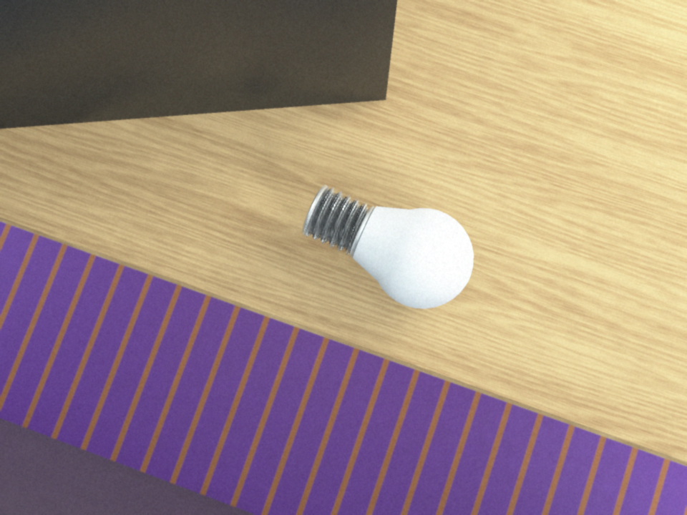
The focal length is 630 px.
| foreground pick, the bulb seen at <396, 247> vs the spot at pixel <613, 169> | bulb seen at <396, 247> |
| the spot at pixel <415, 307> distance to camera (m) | 0.281 |
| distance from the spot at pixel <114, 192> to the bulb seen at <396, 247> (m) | 0.149 |
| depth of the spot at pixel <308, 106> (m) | 0.319 |
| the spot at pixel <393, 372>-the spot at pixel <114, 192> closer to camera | spot at pixel <114, 192> |
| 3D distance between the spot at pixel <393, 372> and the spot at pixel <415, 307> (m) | 0.837 |
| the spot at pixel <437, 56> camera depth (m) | 0.321 |
